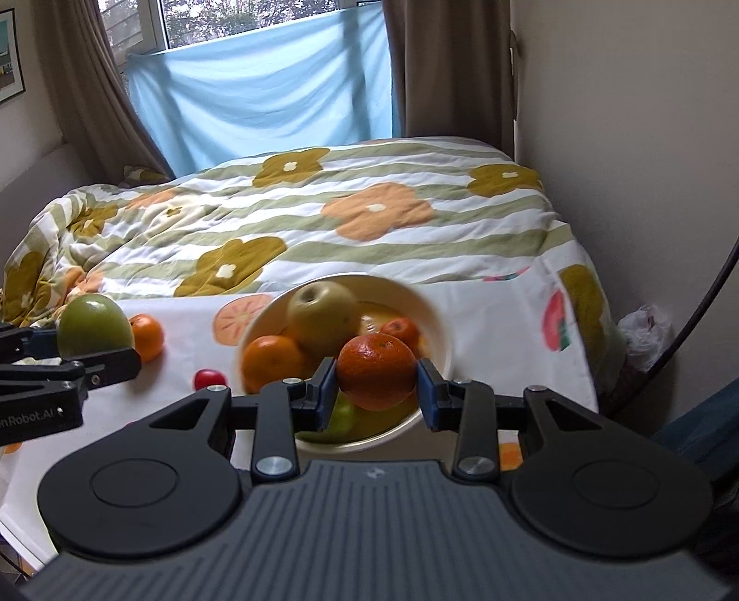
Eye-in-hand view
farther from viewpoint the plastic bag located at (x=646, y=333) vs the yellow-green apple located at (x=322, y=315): plastic bag
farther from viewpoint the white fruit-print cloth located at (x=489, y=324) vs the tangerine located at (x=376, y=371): white fruit-print cloth
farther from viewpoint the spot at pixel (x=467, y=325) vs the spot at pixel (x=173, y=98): spot at pixel (x=173, y=98)
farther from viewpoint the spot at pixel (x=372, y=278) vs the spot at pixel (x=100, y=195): spot at pixel (x=100, y=195)
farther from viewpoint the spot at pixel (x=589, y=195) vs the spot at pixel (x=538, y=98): spot at pixel (x=538, y=98)
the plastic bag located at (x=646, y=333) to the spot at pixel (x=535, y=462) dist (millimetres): 789
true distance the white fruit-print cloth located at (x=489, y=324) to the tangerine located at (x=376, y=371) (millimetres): 248
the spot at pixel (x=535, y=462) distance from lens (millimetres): 55
